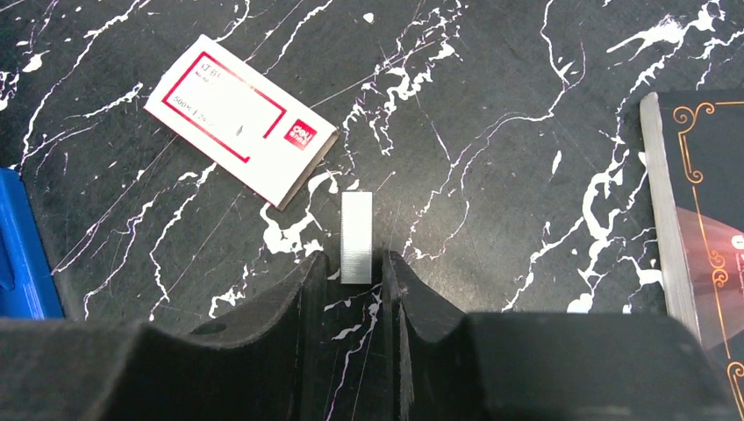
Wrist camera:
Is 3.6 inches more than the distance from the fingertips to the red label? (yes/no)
Yes
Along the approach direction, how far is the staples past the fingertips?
Measured along the approach axis, the fingertips are short of the staples by 0.3 inches.
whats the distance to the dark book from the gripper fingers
The dark book lies roughly 5.4 inches from the fingertips.
